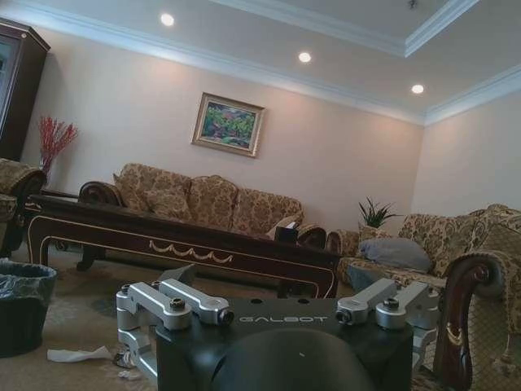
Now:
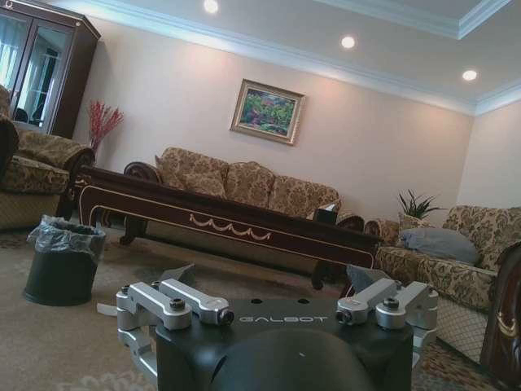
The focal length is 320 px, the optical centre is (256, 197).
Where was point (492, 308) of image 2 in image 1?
[442, 318]
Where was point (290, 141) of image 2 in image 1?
[252, 153]
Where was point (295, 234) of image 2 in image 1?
[257, 255]
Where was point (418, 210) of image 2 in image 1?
[377, 217]
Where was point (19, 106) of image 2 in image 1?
out of view
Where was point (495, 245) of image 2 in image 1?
[445, 252]
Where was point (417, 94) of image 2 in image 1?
[371, 106]
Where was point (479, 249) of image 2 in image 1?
[431, 256]
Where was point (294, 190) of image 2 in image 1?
[257, 202]
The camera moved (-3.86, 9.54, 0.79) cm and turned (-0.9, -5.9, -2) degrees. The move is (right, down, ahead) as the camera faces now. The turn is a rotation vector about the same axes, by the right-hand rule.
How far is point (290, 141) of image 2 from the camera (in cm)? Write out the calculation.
Match in image 1: (252, 153)
Lens distortion: small
With the camera's turn undone = (252, 153) rotated by (0.9, 5.9, 2) degrees = (287, 148)
Shift in y = 148 - 141 = 7 px, too small to triangulate
Depth by eye ~ 390.7 cm
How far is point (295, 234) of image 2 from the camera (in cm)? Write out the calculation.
Match in image 1: (257, 255)
Lens distortion: small
With the camera's turn undone = (257, 255) rotated by (0.9, 5.9, 2) degrees = (288, 251)
Shift in y = 251 - 234 = 17 px
Pixels from centre = 251 - 197 = 54 px
Depth = (focal length * move down - pixels from centre * move ahead) / shift = (320 * 9.54 - 54 * 0.79) / 17 = (3052.8 - 42.66) / 17 = 3010.14 / 17 = 177.1 cm
